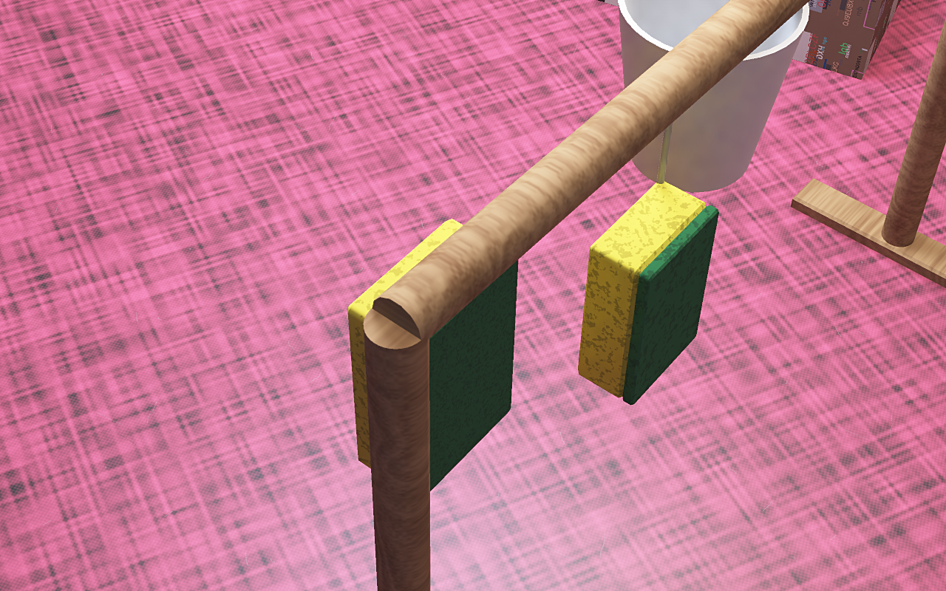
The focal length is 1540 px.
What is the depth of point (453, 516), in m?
0.964
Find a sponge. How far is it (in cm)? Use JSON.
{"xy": [645, 290], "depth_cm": 66.3}
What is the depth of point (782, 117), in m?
1.228
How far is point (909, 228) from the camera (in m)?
1.101
